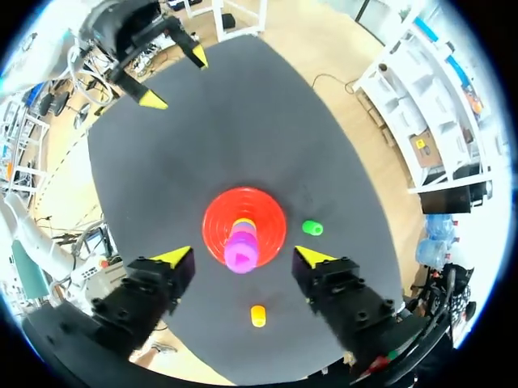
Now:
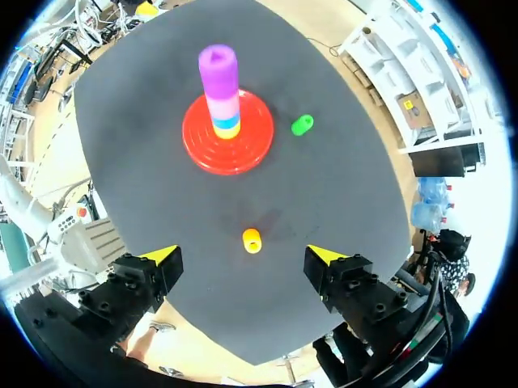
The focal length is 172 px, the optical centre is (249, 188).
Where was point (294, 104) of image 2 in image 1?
[308, 200]
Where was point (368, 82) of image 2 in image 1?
[382, 121]
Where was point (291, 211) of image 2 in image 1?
[294, 293]
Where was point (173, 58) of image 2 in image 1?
[188, 133]
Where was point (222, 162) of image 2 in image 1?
hidden
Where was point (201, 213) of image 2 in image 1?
[218, 293]
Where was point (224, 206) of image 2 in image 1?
[238, 290]
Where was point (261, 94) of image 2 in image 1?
[277, 191]
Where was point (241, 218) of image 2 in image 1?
[249, 299]
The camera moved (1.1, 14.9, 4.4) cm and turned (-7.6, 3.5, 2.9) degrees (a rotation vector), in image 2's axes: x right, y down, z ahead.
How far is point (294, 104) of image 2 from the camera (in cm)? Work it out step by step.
Same point in image 1: (308, 200)
Lens distortion: too large to triangulate
Depth by eye ≈ 32.2 cm
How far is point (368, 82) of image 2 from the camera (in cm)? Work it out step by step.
Same point in image 1: (382, 121)
Lens distortion: too large to triangulate
Depth by eye ≈ 100.5 cm
